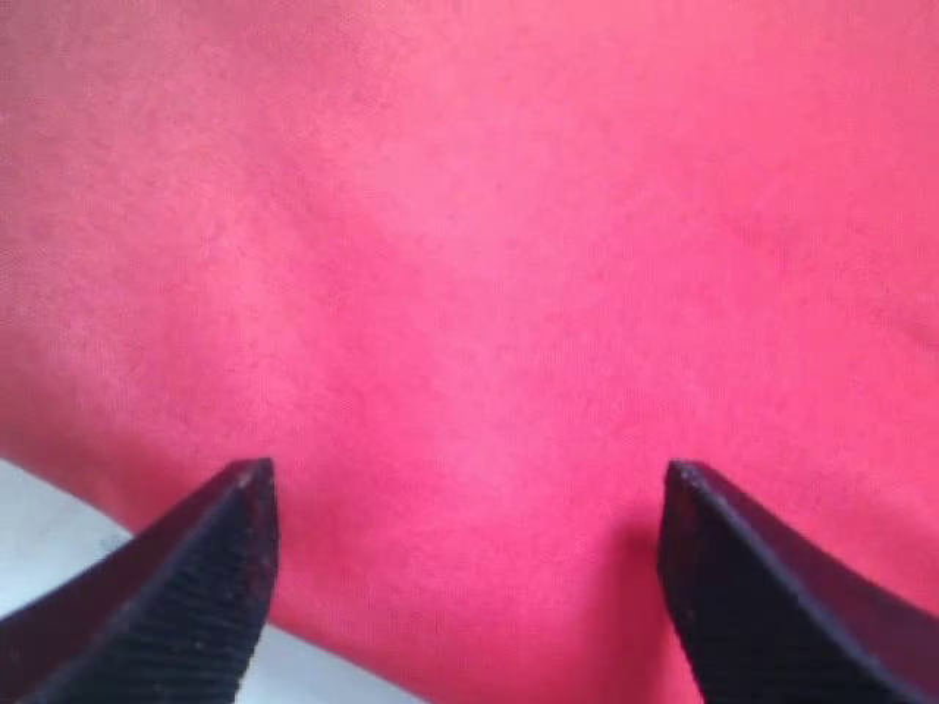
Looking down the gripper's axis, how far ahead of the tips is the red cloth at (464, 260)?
About 2.6 cm.
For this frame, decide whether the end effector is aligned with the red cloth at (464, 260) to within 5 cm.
Yes.
